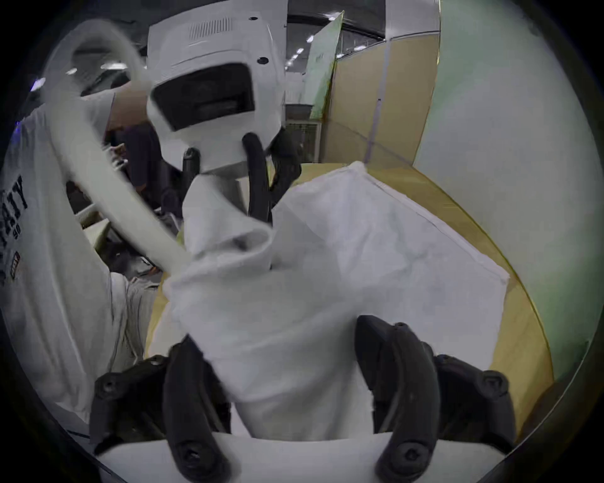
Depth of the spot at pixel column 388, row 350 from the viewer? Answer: approximately 7.0 centimeters
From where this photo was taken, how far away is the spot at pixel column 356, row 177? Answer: approximately 46.1 centimeters
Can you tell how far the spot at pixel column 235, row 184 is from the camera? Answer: approximately 10.3 centimeters
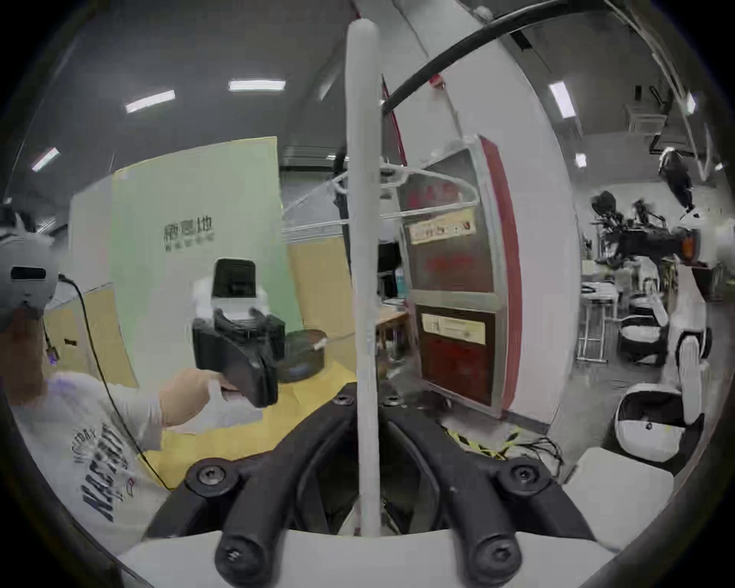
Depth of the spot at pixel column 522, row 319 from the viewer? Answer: approximately 100.7 centimeters
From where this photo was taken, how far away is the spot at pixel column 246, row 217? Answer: approximately 106.3 centimeters
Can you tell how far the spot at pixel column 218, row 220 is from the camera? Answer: approximately 98.6 centimeters
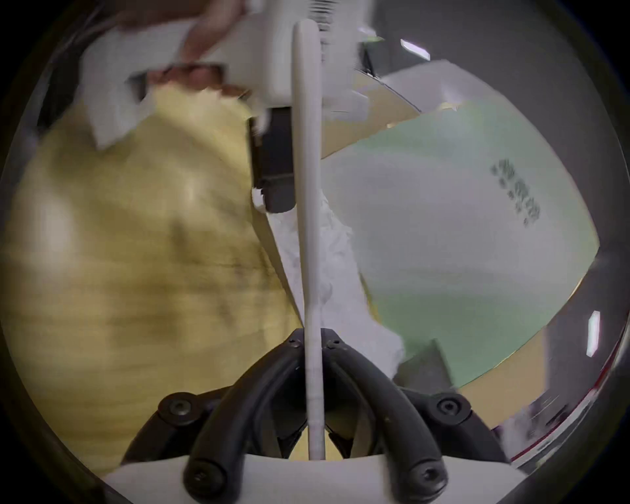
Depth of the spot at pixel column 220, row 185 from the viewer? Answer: approximately 20.8 centimeters
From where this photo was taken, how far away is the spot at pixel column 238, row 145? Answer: approximately 29.5 centimeters
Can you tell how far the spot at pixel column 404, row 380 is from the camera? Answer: approximately 35.6 centimeters
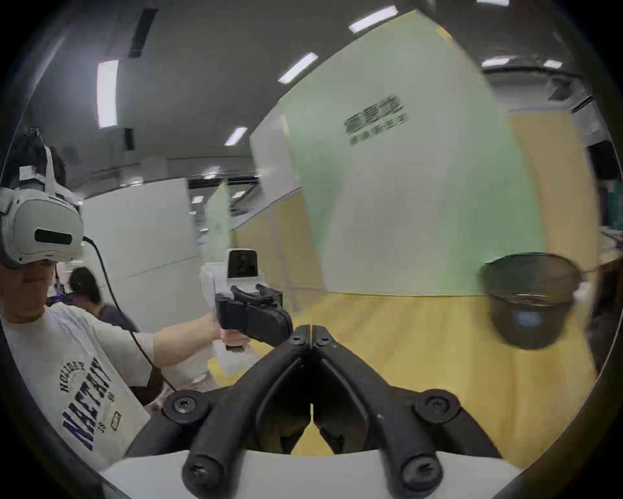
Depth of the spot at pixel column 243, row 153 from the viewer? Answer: approximately 641.7 centimeters
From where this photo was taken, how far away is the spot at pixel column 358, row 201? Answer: approximately 85.1 centimeters
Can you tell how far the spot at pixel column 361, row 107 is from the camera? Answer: approximately 69.0 centimeters
